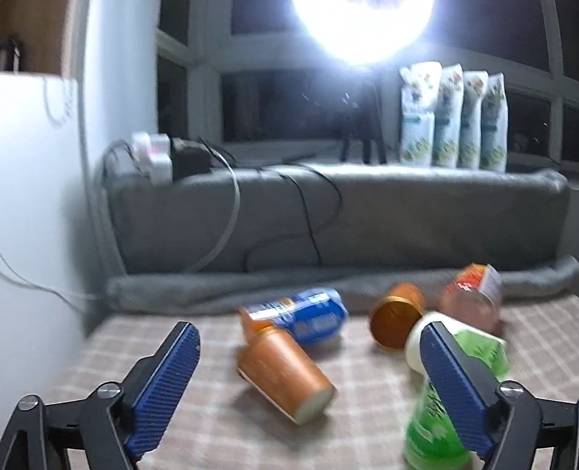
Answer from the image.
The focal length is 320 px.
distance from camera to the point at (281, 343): 30 cm
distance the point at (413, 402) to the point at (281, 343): 16 cm
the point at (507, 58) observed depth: 101 cm
